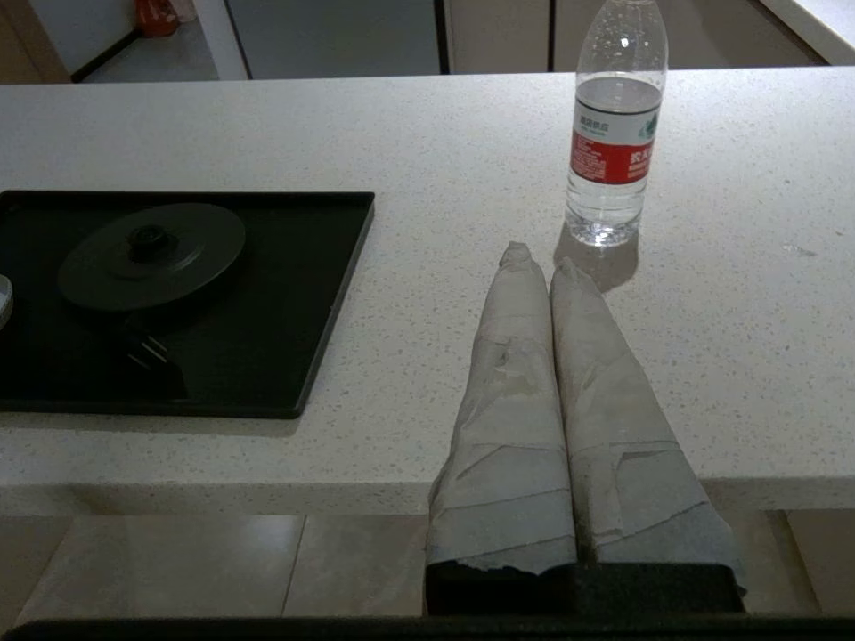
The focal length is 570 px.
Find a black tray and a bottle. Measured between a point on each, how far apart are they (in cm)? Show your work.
Black tray: at (248, 344), depth ≈ 39.0 cm
Bottle: at (623, 60), depth ≈ 37.6 cm
Difference across the image ≈ 31.7 cm
Depth difference = 39.0 - 37.6 = 1.4 cm
Straight-line distance = √(difference across the image² + depth difference²) = √(31.7² + 1.4²) = 31.7 cm
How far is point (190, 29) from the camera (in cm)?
296.3
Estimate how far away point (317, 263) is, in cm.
45.0
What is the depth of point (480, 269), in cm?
44.8
